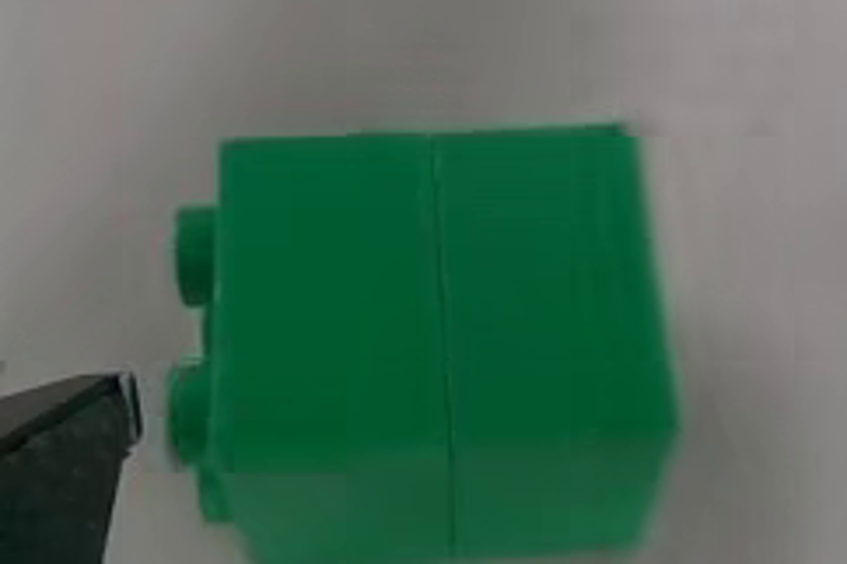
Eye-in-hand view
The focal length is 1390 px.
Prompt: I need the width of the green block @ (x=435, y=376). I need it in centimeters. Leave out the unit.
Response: 3.7

